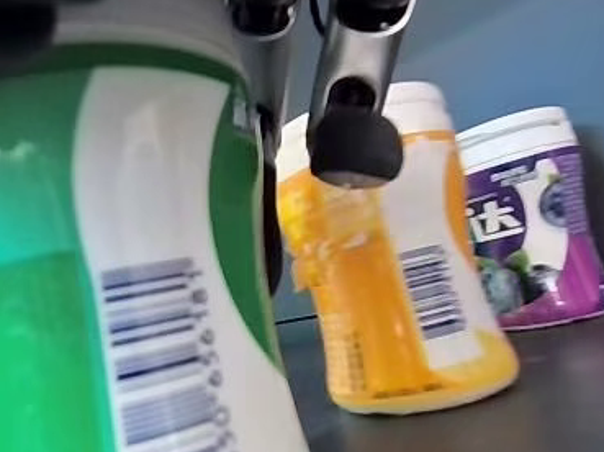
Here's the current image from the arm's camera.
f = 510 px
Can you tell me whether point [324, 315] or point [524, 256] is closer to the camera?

Point [324, 315]

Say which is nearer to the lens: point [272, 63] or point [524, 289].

Point [272, 63]

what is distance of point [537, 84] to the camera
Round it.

About 29 centimeters

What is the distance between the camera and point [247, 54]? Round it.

About 10 centimeters

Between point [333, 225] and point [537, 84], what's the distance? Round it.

About 20 centimeters

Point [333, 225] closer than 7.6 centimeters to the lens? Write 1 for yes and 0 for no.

0

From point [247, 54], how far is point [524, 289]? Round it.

About 19 centimeters

